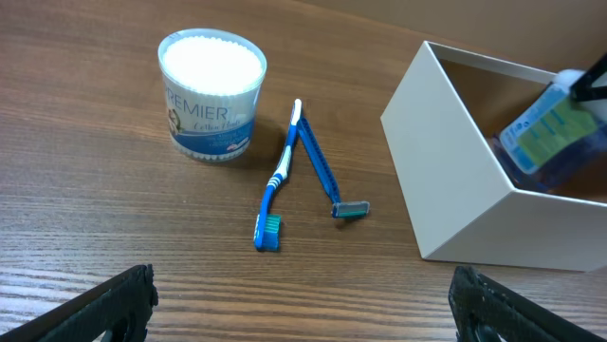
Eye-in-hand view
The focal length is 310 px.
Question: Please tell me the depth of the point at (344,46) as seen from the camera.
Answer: Approximately 0.478m

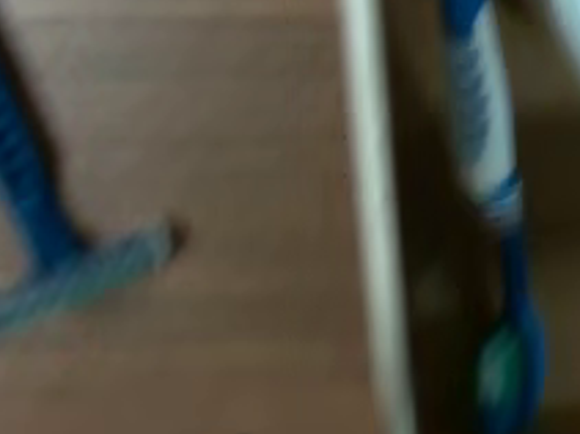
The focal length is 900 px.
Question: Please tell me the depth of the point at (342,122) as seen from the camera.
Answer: Approximately 0.201m

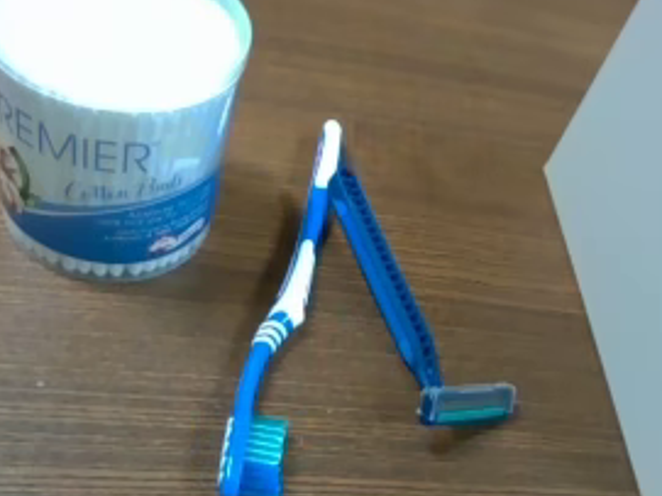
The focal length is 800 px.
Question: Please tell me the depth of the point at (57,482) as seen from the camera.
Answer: Approximately 0.220m

